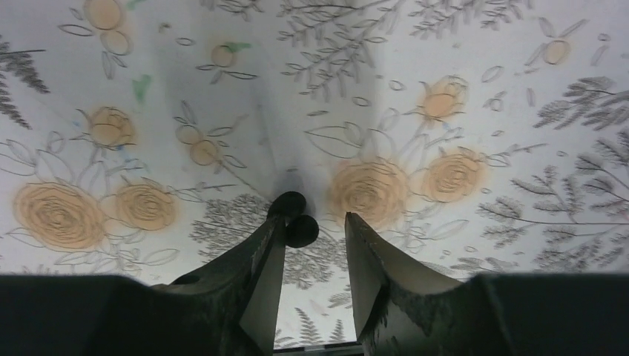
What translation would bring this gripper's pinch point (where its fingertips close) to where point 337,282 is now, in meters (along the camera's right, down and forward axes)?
(0.012, 0.039, 0.032)

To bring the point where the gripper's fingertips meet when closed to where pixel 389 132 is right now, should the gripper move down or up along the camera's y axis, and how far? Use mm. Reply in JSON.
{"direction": "up", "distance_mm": 40}

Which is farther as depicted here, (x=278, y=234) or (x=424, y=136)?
(x=424, y=136)

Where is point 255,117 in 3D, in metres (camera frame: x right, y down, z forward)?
(-0.026, -0.027, 0.134)

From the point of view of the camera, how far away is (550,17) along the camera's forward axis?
122 millimetres

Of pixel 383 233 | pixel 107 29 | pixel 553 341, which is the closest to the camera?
pixel 553 341

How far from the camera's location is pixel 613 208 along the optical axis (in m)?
0.167

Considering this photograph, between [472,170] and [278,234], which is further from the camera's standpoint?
[472,170]

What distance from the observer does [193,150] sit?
14.0cm

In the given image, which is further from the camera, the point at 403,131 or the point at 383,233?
the point at 383,233

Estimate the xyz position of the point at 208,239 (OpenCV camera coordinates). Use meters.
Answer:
(-0.055, 0.029, 0.162)

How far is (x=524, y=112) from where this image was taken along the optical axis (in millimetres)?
139

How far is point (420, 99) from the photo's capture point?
0.441 ft

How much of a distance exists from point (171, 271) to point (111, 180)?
0.188ft

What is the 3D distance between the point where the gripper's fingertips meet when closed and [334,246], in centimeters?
2.7

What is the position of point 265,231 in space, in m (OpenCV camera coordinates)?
(-0.019, 0.018, 0.118)

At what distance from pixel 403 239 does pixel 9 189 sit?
0.188 metres

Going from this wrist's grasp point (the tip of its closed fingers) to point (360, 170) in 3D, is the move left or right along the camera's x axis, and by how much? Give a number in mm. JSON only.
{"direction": "right", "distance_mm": 20}

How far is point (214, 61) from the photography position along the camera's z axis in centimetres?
12.3

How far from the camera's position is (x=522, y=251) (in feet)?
0.583

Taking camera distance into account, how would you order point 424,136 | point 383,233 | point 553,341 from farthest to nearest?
point 383,233, point 424,136, point 553,341

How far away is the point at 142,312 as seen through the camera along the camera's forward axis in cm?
3.6

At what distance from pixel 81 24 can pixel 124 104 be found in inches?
1.20

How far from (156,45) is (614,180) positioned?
0.219 metres

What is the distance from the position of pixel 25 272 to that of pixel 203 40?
0.157 metres

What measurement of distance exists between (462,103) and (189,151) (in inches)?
4.70

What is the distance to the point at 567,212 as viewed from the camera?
167 mm
